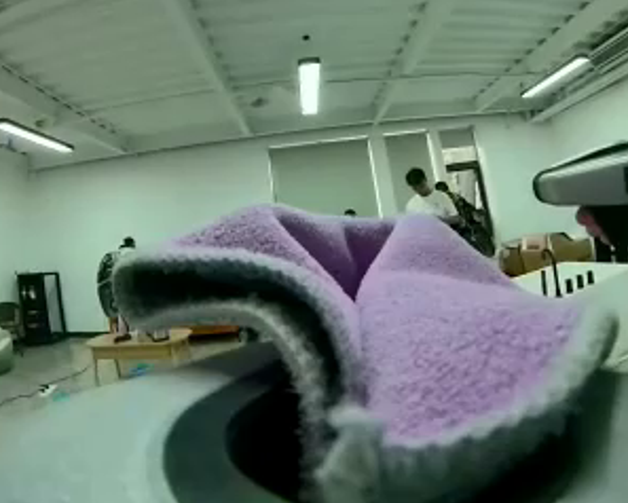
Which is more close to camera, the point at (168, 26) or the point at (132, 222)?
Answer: the point at (168, 26)
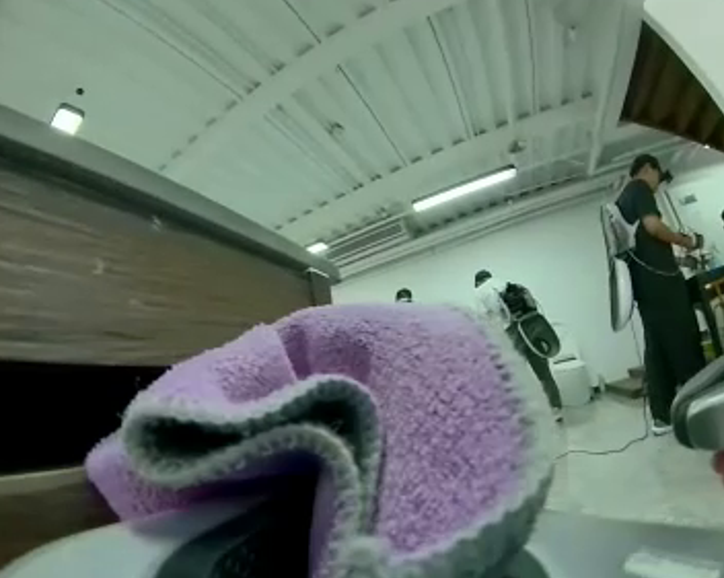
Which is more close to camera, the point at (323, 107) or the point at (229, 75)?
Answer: the point at (229, 75)
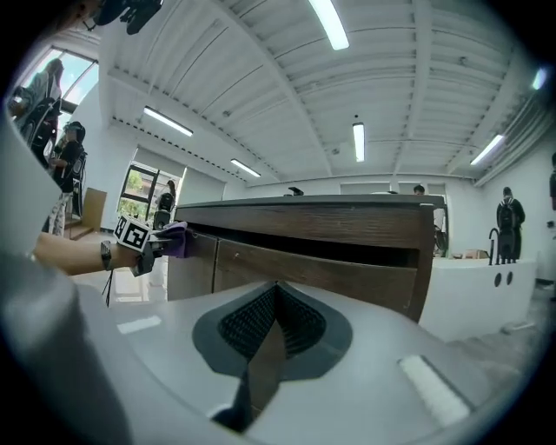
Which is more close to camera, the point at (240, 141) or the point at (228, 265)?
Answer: the point at (228, 265)
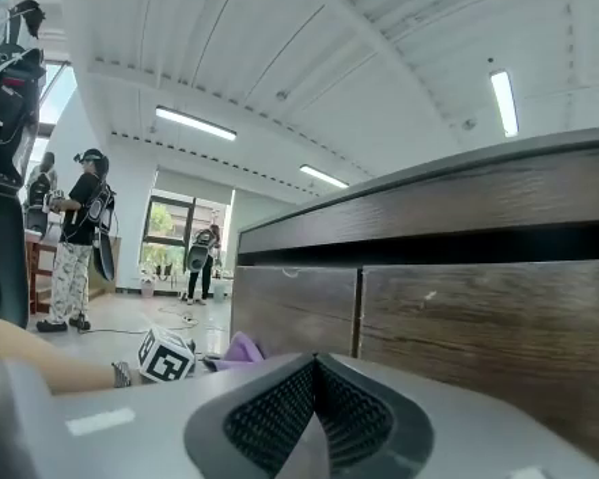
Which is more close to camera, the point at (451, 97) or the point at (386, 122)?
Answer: the point at (451, 97)
